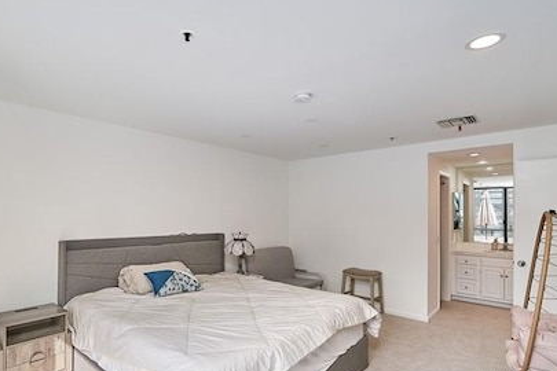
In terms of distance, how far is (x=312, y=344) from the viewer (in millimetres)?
2247

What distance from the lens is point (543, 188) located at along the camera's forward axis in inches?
153

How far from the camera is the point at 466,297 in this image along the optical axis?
568 centimetres

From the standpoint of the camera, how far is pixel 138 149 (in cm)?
374

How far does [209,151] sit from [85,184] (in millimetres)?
1763

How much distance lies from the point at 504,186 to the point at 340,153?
10.7 feet

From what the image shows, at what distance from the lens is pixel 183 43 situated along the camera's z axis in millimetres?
1939

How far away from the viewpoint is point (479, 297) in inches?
218

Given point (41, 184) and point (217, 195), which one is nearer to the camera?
point (41, 184)

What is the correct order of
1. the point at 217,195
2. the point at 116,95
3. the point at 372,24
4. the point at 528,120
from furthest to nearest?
the point at 217,195, the point at 528,120, the point at 116,95, the point at 372,24

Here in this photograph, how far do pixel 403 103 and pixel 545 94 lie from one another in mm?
1036

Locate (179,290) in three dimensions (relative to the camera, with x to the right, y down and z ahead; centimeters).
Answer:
(-98, 103, 311)

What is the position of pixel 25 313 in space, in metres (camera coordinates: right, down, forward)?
(-2.12, 1.07, 2.51)

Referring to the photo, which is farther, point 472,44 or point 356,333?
point 356,333

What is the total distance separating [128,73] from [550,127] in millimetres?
4306

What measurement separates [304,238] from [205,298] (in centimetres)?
308

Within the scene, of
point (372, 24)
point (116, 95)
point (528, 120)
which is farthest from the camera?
point (528, 120)

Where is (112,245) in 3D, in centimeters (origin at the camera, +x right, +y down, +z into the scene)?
(-177, 64, 334)

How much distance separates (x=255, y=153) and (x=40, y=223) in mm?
3137

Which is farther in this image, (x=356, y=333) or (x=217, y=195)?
(x=217, y=195)

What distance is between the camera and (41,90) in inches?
99.8

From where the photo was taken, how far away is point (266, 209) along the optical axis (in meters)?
5.56

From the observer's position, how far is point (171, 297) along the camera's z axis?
2979 mm
